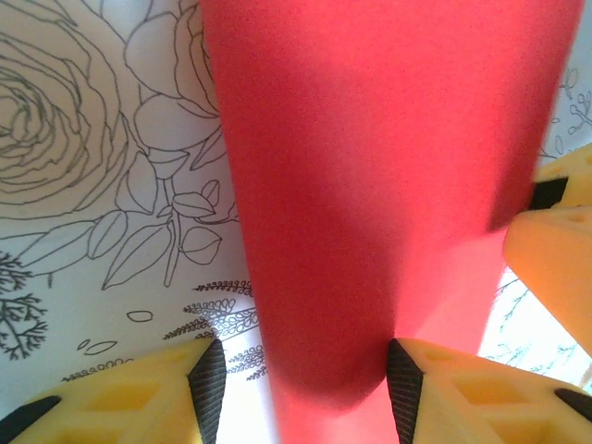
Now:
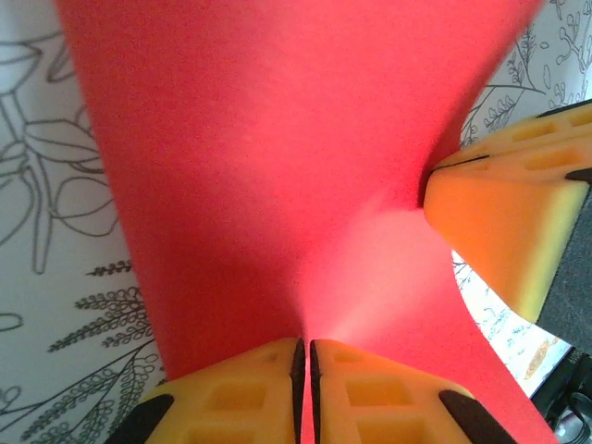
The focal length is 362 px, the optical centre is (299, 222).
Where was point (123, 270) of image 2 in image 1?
[215, 288]
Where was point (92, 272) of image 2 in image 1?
[196, 288]
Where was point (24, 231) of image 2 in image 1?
[163, 259]
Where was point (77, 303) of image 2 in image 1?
[184, 308]
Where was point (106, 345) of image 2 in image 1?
[197, 339]
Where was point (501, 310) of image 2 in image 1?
[517, 347]
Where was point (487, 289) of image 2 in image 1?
[502, 327]
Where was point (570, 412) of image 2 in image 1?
out of view
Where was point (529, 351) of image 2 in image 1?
hidden
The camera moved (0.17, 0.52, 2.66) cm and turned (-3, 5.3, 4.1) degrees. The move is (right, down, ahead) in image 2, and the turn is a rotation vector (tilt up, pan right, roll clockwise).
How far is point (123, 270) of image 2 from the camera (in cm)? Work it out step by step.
Same point in image 1: (215, 288)
Lens distortion: small
Corrected for the turn = (215, 288) rotated by (3, -5.3, -4.1) degrees = (184, 277)
Disparity in x = 184 - 123 = 61 px
Pixels from centre = 184 - 299 = -115 px
Depth = (focal length * move right - pixels from centre * move ahead) / disparity = (362 * 0.17 - (-115) * 2.66) / 61 = (61.54 - (-305.9)) / 61 = 367.44 / 61 = 6.0 cm
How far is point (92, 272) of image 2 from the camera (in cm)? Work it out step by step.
Same point in image 1: (196, 288)
Lens distortion: small
Corrected for the turn = (196, 288) rotated by (3, -5.3, -4.1) degrees = (164, 279)
Disparity in x = 164 - 92 = 72 px
Pixels from centre = 164 - 299 = -135 px
Depth = (focal length * move right - pixels from centre * move ahead) / disparity = (362 * 0.17 - (-135) * 2.66) / 72 = (61.54 - (-359.1)) / 72 = 420.64 / 72 = 5.8 cm
